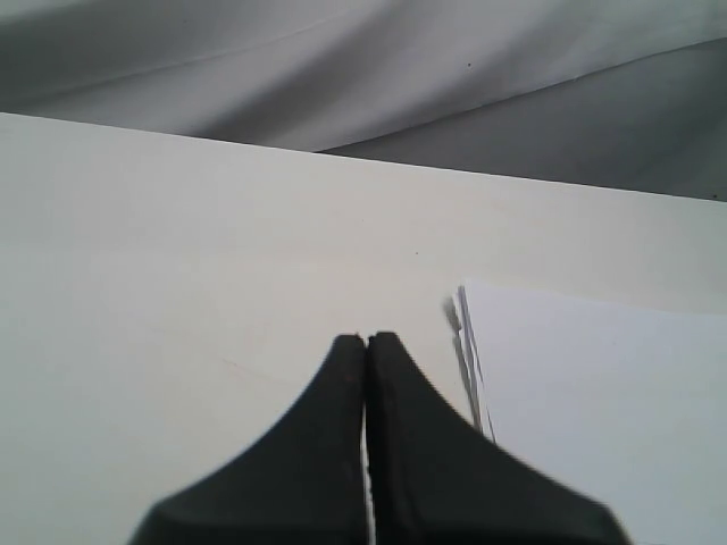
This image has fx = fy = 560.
Question: For a student exercise: find the displacement, in the gripper frame, from the fingertips to the paper near x=602, y=410. Report lengths in inches. A rough figure will do.
Answer: In gripper coordinates, the offset from the fingertips to the paper near x=602, y=410 is 6 inches to the right, 6 inches down and 8 inches forward.

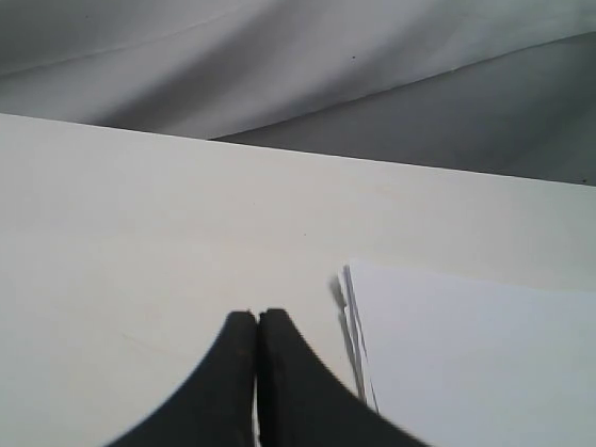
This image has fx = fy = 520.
Question: For a student exercise: find the displacement, in the gripper frame, from the fingertips to the paper near x=479, y=370. Report lengths in inches. A rough figure will do.
Answer: In gripper coordinates, the offset from the fingertips to the paper near x=479, y=370 is 6 inches to the right, 6 inches down and 9 inches forward.

